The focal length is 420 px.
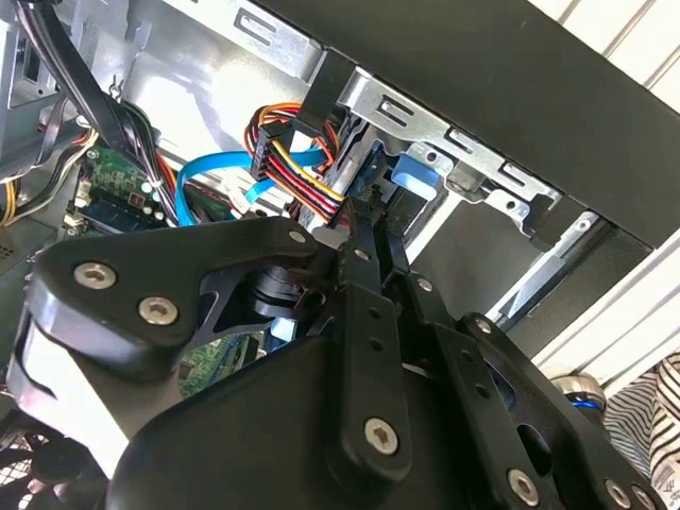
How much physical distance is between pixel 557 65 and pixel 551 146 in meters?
0.024

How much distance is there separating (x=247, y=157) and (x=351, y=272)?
0.326 ft

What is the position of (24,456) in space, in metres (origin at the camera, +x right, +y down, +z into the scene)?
(-0.242, 0.158, 0.321)

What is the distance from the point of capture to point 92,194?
30.7cm

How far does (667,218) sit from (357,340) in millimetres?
124

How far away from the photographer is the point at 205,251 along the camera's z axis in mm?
92

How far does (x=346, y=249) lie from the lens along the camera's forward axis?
0.125 m

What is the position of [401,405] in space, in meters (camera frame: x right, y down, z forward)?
(0.011, 0.027, 0.074)

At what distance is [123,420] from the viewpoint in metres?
0.065

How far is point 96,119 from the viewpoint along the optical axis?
18.3 cm

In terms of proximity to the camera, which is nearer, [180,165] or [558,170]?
[558,170]

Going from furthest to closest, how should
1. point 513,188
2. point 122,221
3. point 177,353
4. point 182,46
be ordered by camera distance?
point 122,221
point 182,46
point 513,188
point 177,353

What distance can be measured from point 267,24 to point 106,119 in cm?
10.8

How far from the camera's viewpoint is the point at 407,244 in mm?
173

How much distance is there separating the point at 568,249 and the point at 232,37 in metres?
0.134

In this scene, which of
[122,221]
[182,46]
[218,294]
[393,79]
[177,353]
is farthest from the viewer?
[122,221]

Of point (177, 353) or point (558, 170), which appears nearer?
point (177, 353)

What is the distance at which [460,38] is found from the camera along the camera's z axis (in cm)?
11.5

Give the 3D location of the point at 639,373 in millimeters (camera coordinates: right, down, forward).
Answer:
(299, 121, 414)

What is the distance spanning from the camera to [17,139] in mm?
214

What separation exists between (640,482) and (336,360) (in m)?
0.067

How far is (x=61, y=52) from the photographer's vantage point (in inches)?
6.41

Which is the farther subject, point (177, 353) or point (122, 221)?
point (122, 221)
